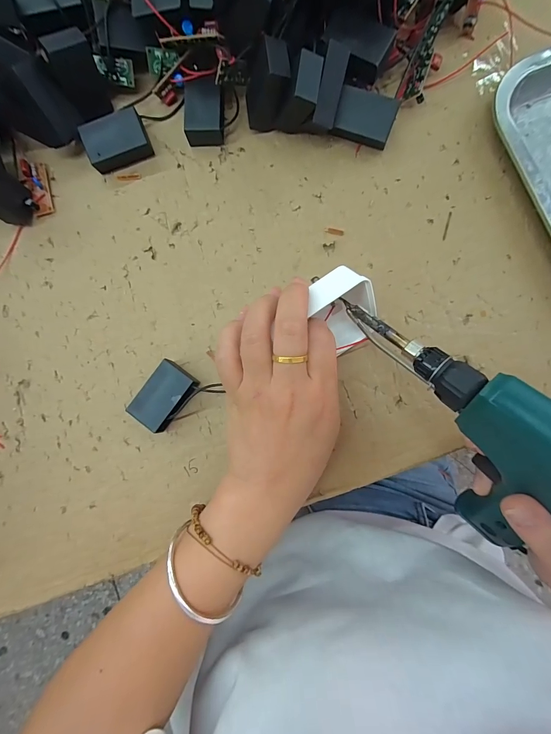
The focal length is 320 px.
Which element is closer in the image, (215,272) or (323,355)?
(323,355)

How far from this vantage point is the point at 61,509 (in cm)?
24.6

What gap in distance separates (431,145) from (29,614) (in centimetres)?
153.4

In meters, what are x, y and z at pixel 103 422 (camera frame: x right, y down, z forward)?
(-0.133, 0.043, 0.252)

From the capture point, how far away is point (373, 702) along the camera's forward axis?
15.0 centimetres

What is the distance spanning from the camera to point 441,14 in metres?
0.246

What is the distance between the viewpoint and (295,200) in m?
0.263

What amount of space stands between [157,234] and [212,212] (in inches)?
1.90

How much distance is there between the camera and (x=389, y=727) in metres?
0.142

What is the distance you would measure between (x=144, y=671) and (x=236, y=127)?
15.17 inches

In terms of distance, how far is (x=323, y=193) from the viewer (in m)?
0.263

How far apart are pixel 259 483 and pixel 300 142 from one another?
0.875 ft

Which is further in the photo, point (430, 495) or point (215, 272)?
point (430, 495)

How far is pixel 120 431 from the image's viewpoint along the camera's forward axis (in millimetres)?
251

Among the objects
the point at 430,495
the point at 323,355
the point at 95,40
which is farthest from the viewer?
the point at 430,495

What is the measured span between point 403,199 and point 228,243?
0.473ft

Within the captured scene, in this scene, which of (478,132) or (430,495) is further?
(430,495)

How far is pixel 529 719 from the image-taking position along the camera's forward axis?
0.137 meters

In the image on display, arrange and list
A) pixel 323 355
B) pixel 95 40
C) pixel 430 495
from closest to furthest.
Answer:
pixel 323 355, pixel 95 40, pixel 430 495

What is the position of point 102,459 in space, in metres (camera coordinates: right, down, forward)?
(-0.133, 0.071, 0.250)

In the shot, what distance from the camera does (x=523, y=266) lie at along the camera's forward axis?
25.1 cm

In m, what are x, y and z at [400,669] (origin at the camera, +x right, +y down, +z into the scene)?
(0.061, 0.149, 0.159)

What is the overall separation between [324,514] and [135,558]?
0.538ft
